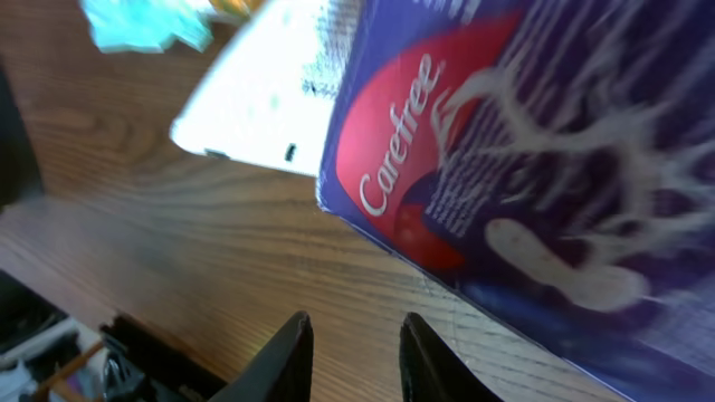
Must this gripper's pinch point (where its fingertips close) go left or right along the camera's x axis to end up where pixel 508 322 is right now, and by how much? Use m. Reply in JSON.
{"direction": "right", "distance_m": 0.039}

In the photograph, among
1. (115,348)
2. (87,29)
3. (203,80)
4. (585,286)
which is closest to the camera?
(585,286)

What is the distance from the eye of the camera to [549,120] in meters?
0.065

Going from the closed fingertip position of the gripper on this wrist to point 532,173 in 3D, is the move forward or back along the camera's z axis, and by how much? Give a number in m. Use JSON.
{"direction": "back", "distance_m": 0.025}

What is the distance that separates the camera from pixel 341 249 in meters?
0.181

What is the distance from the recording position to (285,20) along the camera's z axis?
9.6 centimetres

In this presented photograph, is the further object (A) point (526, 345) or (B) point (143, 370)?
(B) point (143, 370)

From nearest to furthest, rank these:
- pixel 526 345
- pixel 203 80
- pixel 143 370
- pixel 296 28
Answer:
pixel 296 28
pixel 526 345
pixel 203 80
pixel 143 370

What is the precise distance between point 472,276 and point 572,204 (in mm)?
29

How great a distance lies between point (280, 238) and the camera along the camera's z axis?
20.0 centimetres

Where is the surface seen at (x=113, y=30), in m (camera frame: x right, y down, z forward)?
(-0.117, -0.082, 0.174)

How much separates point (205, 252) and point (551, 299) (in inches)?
8.59

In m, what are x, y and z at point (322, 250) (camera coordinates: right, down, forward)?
(-0.016, 0.027, 0.188)

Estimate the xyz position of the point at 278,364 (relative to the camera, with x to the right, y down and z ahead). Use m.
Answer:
(-0.014, 0.031, 0.067)

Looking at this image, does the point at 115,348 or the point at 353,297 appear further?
the point at 115,348

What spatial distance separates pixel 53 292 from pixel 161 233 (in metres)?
0.301

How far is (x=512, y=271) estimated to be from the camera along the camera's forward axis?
0.081 m

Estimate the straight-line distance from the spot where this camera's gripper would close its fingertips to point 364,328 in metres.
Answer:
0.103

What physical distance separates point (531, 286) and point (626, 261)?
0.019m

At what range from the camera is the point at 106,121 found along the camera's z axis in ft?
0.811

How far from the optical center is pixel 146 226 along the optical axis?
26.9 cm

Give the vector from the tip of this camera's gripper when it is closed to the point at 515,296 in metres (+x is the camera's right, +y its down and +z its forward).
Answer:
(0.037, -0.012, -0.012)

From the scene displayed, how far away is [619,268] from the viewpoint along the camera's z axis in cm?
6.8

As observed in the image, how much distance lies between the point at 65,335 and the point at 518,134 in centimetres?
306.6

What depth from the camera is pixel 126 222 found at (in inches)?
11.16

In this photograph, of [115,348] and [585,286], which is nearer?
[585,286]

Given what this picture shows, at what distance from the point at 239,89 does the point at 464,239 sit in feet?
0.258
